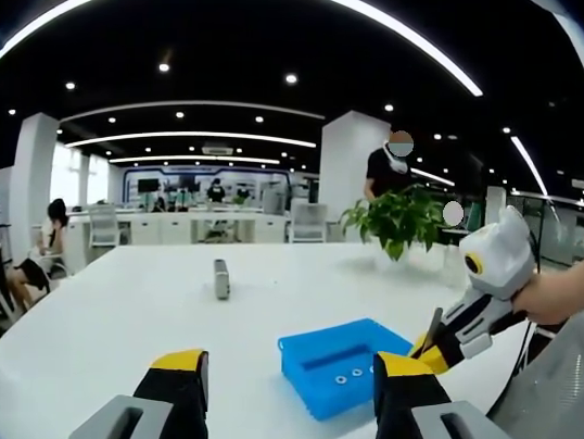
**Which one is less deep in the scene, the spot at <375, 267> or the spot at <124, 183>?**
The spot at <375, 267>.

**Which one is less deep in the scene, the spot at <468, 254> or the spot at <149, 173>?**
The spot at <468, 254>.

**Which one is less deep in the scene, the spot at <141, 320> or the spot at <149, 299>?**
The spot at <141, 320>.

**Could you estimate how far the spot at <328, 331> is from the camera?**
Approximately 0.302m.

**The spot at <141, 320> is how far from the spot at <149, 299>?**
Approximately 0.101m.

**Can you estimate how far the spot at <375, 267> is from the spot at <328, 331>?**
Approximately 0.598m.

